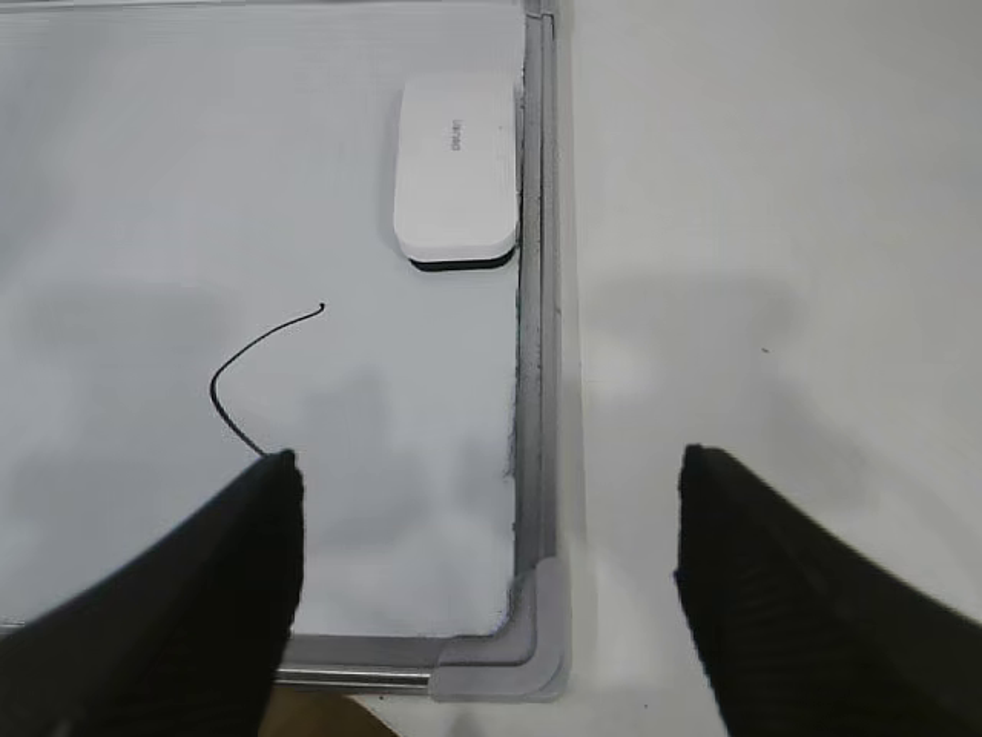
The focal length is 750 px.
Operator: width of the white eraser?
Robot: approximately 5.8 cm
